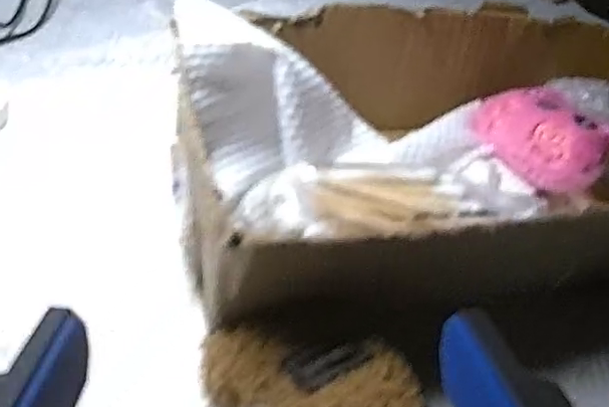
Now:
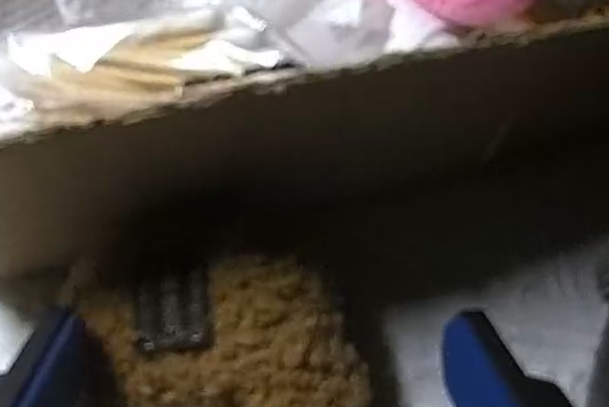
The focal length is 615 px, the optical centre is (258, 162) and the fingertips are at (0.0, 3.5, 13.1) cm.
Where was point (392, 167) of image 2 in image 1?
[505, 282]
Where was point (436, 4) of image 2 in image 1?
[533, 177]
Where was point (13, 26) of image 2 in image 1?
[234, 144]
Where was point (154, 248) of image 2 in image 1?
[332, 327]
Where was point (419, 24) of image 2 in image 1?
[518, 189]
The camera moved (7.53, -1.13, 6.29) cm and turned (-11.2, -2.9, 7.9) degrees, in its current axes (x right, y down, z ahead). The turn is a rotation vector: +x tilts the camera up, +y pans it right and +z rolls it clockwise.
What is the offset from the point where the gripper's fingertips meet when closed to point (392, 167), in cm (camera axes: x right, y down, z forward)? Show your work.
Match in image 1: (505, 282)
Lens distortion: too large to triangulate
Estimated depth ≈ 15.4 cm
Right of the camera = (x − centre x) × depth ÷ focal length = (392 − 258) × 15.4 ÷ 615 = 3.4 cm
Down from the camera = (y − centre y) × depth ÷ focal length = (167 − 162) × 15.4 ÷ 615 = 0.1 cm
From the fingertips = (right, down, depth) − fingertips = (3.4, 0.1, 15.4) − (0.0, 3.5, 13.1) = (3.4, -3.4, 2.3) cm
Between the fingers? no
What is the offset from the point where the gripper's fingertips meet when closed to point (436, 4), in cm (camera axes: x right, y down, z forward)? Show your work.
Match in image 1: (533, 177)
Lens distortion: too large to triangulate
Estimated depth ≈ 17.7 cm
Right of the camera ≈ 5.4 cm
Down from the camera ≈ -4.8 cm
From the fingertips = (right, down, depth) − fingertips = (5.4, -4.8, 17.7) − (0.0, 3.5, 13.1) = (5.4, -8.3, 4.6) cm
Between the fingers? no
